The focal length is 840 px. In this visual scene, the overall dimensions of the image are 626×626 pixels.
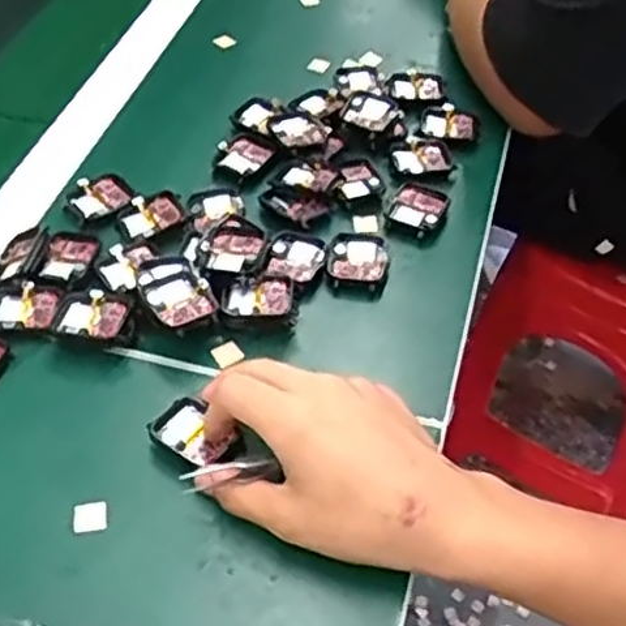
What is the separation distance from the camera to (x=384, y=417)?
40.6cm

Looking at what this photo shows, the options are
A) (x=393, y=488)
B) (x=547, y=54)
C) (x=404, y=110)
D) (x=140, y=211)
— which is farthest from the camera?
(x=547, y=54)

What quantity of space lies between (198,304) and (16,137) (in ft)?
0.85

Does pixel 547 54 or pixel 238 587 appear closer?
pixel 238 587

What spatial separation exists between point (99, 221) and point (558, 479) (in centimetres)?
83.4

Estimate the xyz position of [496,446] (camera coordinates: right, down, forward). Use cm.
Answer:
(26.8, 19.6, 122.6)

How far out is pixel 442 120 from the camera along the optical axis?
2.077 feet

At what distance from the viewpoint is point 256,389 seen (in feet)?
1.33

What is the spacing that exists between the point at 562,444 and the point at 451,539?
3.408 ft

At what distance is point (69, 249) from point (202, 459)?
18.4 cm

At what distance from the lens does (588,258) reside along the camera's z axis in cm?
97.4

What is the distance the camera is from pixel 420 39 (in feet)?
2.44

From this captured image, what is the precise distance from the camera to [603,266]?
978 millimetres

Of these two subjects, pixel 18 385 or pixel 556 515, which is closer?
pixel 556 515

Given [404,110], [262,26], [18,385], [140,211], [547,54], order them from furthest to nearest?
[547,54]
[262,26]
[404,110]
[140,211]
[18,385]

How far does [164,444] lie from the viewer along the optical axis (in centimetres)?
44.2

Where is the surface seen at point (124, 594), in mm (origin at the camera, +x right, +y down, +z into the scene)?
(-91, 135, 397)

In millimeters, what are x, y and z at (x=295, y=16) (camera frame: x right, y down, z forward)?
(-16, -265, 763)

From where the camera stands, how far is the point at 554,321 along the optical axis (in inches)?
40.26

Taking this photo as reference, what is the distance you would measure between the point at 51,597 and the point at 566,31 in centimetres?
69.3

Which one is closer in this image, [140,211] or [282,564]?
[282,564]

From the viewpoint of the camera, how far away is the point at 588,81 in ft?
2.94

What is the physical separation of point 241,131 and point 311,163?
0.07 m
